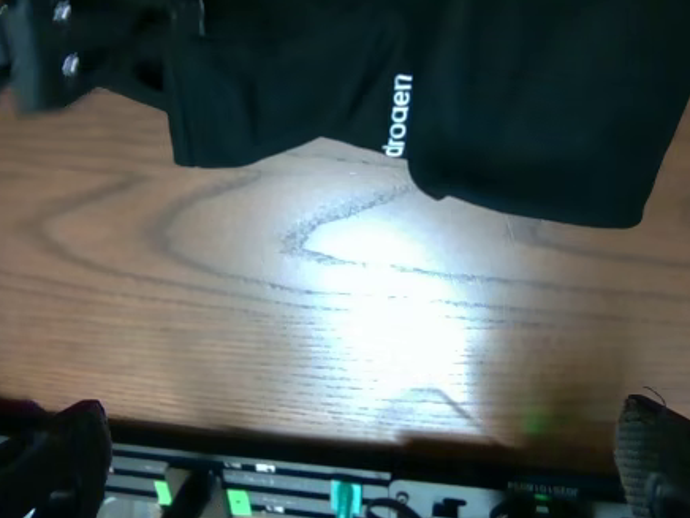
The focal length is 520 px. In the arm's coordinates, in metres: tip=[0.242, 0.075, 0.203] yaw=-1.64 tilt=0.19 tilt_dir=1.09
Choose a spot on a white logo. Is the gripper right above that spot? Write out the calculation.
White logo: at (402, 79)
Going straight down, the gripper lands at: (424, 185)
Gap right in the image ≈ -0.014 m
Gap up in the image ≈ 0.056 m
Image right, in the arm's axes = (cos(yaw), sin(yaw)) = (cos(-1.64), sin(-1.64)) = (-0.069, -0.998)
Image up, in the arm's axes = (-sin(yaw), cos(yaw)) = (0.998, -0.069)
Move = gap right × image right + gap up × image up = -0.014 × (-0.069, -0.998) + 0.056 × (0.998, -0.069) = (0.057, 0.010) m
Goal = tip + move = (0.242, 0.075) + (0.057, 0.010) = (0.299, 0.085) m
Length of the move = √(0.057² + 0.010²) = 0.058 m
Lined up (within 0.02 m)? 0.058 ≥ 0.02, so no
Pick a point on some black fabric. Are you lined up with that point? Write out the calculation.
Black fabric: at (537, 60)
Going straight down, the gripper lands at: (424, 185)
Gap right in the image ≈ 0.053 m
Gap up in the image ≈ 0.066 m
Image right, in the arm's axes = (cos(yaw), sin(yaw)) = (cos(-1.64), sin(-1.64)) = (-0.069, -0.998)
Image up, in the arm's axes = (-sin(yaw), cos(yaw)) = (0.998, -0.069)
Move = gap right × image right + gap up × image up = 0.053 × (-0.069, -0.998) + 0.066 × (0.998, -0.069) = (0.062, -0.057) m
Goal = tip + move = (0.242, 0.075) + (0.062, -0.057) = (0.304, 0.018) m
Length of the move = √(0.062² + (-0.057)²) = 0.084 m
Lined up (within 0.02 m)? 0.084 ≥ 0.02, so no
